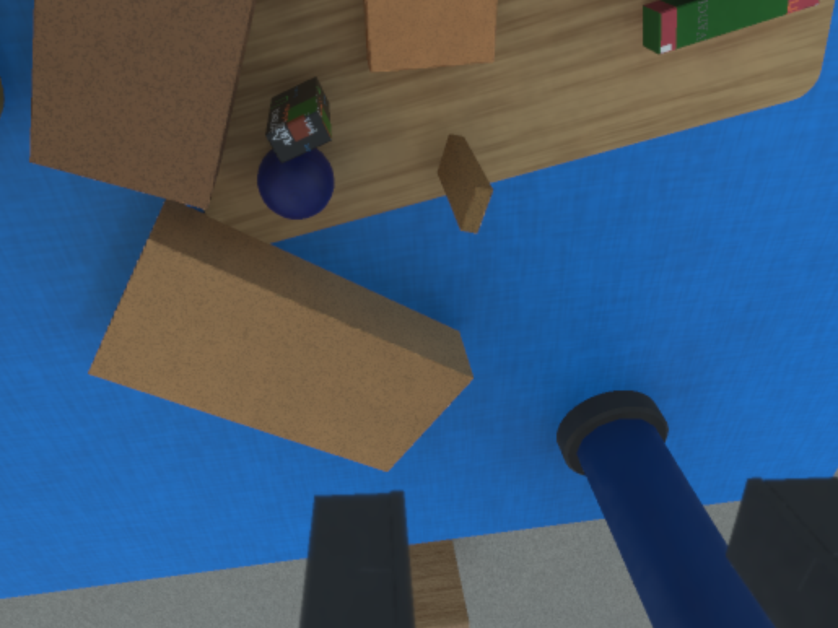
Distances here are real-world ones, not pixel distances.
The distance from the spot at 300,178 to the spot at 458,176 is 84 millimeters.
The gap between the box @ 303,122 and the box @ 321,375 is 75 millimeters.
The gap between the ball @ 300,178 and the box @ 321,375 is 35 millimeters.
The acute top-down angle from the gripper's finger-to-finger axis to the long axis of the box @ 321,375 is 33 deg.
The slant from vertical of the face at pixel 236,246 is 0 deg.
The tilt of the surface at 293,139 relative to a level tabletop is 0 deg.
